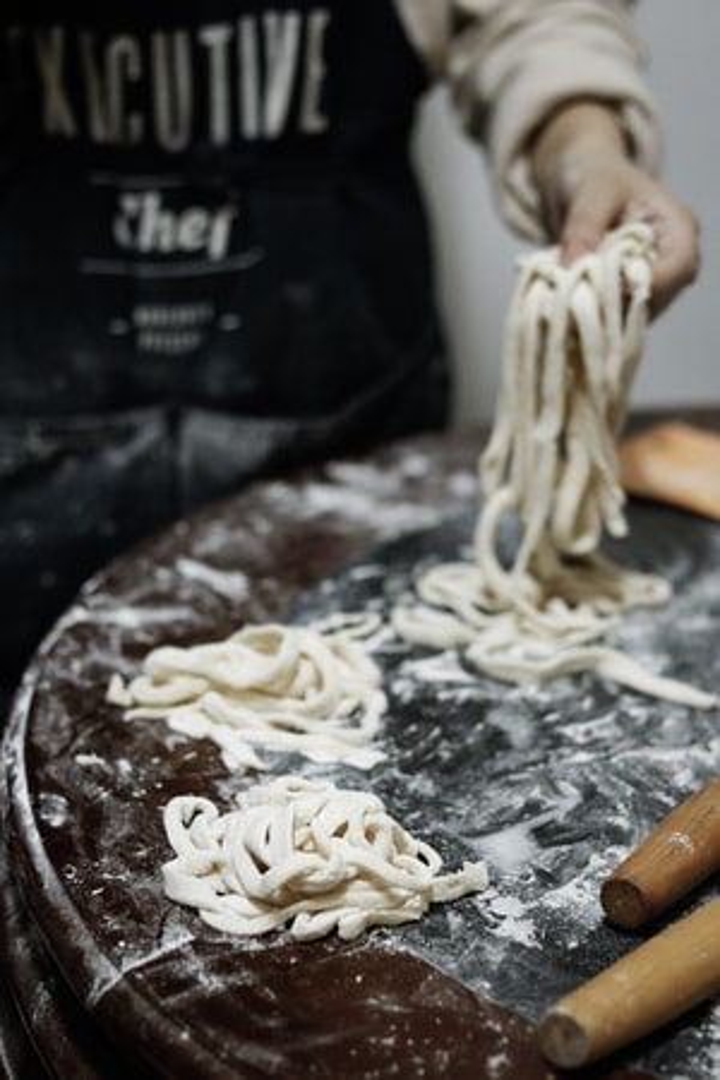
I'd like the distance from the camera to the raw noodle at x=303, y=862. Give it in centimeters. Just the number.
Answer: 101.2
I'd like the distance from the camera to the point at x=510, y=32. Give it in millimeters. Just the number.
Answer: 1474
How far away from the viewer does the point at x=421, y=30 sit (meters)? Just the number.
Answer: 1.494
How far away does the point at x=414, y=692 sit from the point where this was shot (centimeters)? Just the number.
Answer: 119.3
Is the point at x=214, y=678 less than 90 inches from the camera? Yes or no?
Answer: yes
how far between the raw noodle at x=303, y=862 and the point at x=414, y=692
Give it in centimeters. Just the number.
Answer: 19.9
